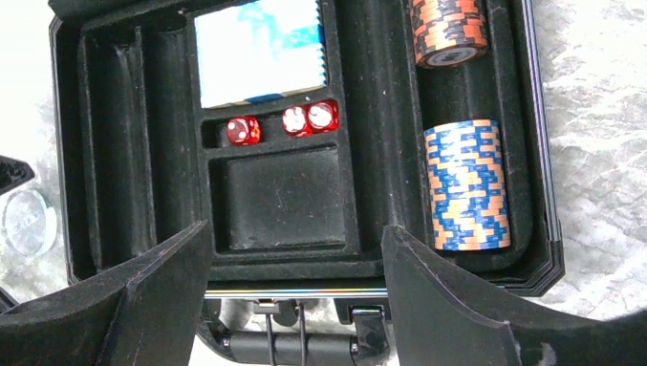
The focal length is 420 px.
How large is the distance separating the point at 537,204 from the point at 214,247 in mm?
200

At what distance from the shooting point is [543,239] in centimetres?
20.7

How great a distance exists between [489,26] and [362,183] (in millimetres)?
113

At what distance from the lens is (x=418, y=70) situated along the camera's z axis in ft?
0.796

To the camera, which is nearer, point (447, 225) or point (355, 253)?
point (447, 225)

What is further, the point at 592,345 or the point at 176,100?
the point at 176,100

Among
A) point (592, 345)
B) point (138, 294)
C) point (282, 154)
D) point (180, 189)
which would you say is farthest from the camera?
point (180, 189)

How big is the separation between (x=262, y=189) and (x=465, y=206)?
0.141 m

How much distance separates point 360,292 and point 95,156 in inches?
8.81

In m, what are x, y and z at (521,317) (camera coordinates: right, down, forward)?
(0.033, 0.022, 0.069)

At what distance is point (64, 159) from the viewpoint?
297mm

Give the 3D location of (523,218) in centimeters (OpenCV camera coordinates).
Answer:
(10.3, 1.8, 21.6)

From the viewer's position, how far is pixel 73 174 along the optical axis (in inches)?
11.86

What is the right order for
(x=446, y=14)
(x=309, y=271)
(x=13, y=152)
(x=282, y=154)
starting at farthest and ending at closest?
(x=13, y=152) → (x=282, y=154) → (x=309, y=271) → (x=446, y=14)

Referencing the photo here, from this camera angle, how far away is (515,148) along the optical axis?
217mm

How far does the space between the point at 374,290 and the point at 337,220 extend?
63mm

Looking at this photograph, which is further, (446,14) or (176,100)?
(176,100)

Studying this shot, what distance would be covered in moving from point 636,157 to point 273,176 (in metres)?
0.217

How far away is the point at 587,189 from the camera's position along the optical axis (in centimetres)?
24.1

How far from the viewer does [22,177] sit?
0.948 feet

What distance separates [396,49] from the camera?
0.254 m

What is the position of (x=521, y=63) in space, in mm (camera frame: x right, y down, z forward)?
(100, -61, 212)

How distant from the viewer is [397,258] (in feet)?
0.411
